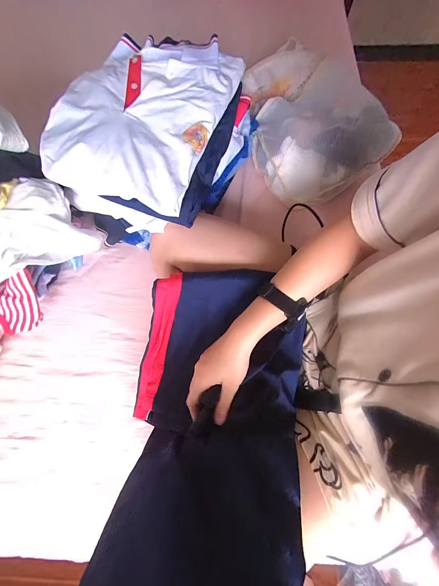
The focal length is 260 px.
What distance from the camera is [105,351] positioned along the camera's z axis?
0.534 m

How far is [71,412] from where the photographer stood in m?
0.504

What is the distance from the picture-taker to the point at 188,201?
444mm

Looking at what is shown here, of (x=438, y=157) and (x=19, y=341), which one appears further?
(x=19, y=341)

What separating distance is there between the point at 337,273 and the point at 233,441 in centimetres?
27.0

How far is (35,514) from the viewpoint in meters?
0.440

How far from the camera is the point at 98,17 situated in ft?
3.313

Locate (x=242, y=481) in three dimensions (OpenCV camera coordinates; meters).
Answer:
(0.030, 0.248, 0.348)

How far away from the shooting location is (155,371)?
460mm

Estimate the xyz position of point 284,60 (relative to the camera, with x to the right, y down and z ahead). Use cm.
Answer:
(16.2, -58.0, 65.6)

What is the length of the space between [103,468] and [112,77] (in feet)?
2.246

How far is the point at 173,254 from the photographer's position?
0.459 meters

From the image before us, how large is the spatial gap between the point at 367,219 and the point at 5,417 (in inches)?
27.10

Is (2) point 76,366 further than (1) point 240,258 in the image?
Yes

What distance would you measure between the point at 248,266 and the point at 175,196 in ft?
0.538

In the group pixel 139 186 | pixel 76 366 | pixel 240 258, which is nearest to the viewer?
pixel 139 186

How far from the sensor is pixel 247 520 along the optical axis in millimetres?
321

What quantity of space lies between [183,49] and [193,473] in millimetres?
689

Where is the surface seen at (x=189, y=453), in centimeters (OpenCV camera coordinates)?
(-4.1, 21.9, 35.9)

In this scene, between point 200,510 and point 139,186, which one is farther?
point 139,186

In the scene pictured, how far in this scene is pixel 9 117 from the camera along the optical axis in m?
0.378

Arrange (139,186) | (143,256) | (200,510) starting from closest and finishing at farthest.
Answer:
(200,510), (139,186), (143,256)

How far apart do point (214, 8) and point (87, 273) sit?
3.485 ft
